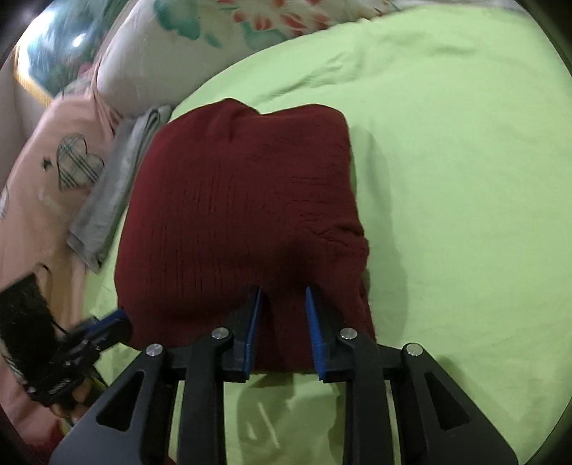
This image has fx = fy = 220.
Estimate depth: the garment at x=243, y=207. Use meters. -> 0.127
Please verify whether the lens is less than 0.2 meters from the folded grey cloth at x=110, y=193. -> No.
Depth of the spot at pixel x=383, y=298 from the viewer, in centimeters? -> 10.7
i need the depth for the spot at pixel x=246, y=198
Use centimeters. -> 12.9
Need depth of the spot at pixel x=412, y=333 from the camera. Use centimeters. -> 8.7
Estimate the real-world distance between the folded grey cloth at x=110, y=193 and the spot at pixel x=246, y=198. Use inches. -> 22.4
